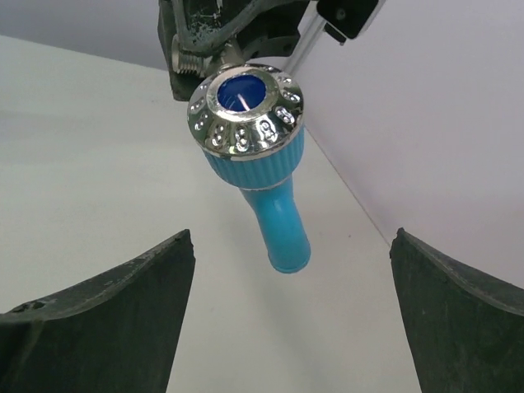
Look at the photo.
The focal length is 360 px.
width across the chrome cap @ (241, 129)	36 mm.
